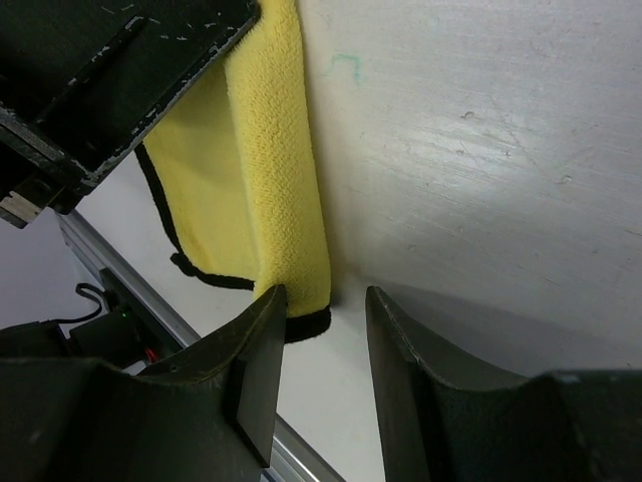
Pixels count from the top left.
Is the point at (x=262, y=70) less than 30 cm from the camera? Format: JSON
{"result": true}

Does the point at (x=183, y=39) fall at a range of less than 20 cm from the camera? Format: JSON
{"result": true}

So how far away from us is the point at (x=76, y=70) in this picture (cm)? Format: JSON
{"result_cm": 11.9}

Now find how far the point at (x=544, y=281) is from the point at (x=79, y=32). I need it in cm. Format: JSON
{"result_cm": 15.3}

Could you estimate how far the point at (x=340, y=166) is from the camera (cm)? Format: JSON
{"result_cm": 14.8}

